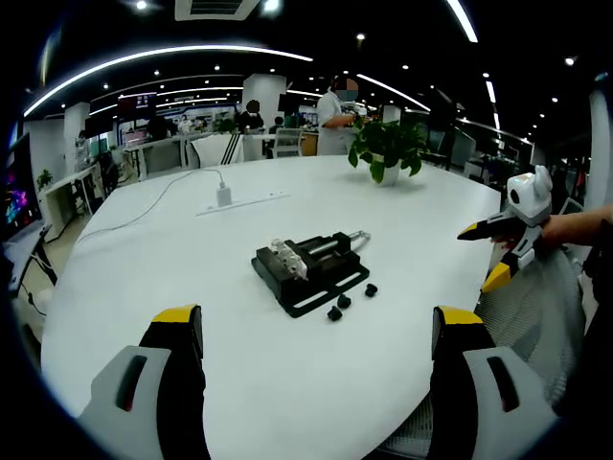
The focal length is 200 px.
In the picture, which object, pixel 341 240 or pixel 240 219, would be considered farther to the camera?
pixel 240 219

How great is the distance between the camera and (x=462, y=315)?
0.08 metres

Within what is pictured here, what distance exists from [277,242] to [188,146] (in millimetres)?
1059

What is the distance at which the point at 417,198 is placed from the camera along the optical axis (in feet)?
2.38

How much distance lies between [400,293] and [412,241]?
7.46 inches

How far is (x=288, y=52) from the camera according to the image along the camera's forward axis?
3444mm

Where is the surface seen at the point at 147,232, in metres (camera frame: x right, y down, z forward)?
(-0.415, 0.020, 0.379)

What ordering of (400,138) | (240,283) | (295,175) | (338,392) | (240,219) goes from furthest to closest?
(295,175) → (400,138) → (240,219) → (240,283) → (338,392)

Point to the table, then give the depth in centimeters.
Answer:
(287, 211), 53.6 centimeters

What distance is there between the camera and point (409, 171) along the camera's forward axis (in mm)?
1234

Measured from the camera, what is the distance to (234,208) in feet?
1.74

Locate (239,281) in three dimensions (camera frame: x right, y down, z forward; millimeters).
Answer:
(-115, 88, 292)

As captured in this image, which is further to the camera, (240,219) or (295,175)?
(295,175)

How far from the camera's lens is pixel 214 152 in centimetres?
107.7

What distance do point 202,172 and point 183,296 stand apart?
859 mm

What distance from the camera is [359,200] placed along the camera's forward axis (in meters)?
0.65

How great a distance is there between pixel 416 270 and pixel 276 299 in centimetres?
25.4

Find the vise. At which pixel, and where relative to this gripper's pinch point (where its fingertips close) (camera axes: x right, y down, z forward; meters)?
(311, 264), offset (-0.007, -0.004, 0.160)

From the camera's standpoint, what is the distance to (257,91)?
193.57 inches
